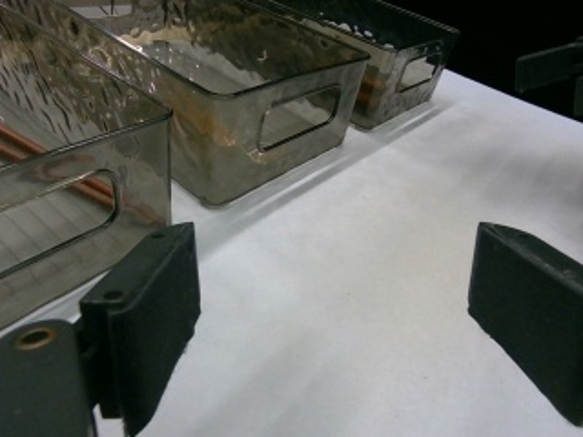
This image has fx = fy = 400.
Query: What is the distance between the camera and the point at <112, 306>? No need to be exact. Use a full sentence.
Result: Seen from the camera, the point at <112, 306> lies at a depth of 7 cm.
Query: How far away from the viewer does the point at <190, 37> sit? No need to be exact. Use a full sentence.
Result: Measured from the camera, the point at <190, 37> is 43 cm away.
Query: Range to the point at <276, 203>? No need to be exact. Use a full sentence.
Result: The distance from the camera to the point at <276, 203> is 27 cm.
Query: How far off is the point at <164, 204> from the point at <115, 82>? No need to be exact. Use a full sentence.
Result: The distance separating the point at <115, 82> and the point at <164, 204> is roughly 7 cm.
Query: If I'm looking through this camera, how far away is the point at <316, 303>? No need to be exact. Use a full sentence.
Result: From the viewpoint of this photo, the point at <316, 303> is 21 cm away.
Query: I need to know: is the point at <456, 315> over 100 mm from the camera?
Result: yep
